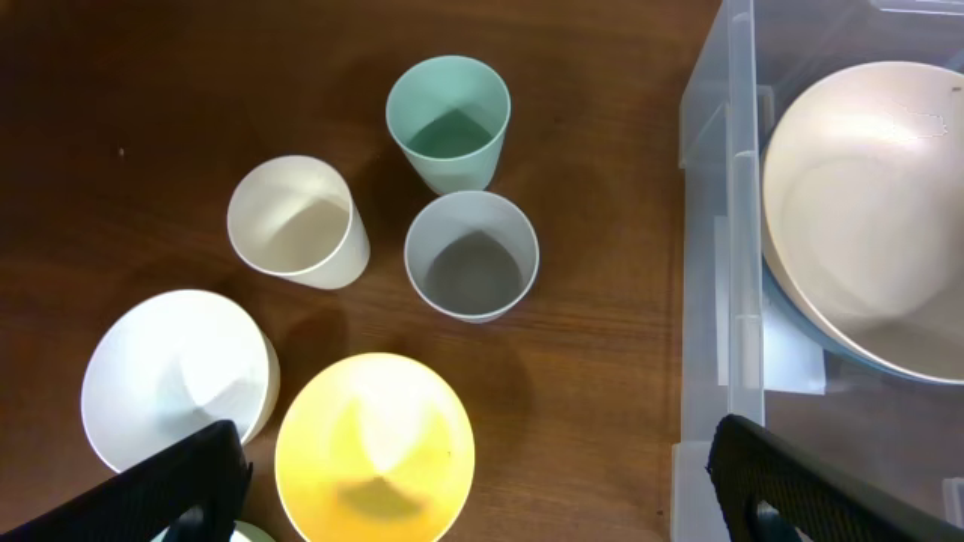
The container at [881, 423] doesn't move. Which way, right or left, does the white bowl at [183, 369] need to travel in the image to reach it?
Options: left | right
right
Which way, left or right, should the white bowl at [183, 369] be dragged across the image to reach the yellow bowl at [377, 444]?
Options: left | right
right
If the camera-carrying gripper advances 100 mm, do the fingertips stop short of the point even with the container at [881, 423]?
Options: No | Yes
Yes
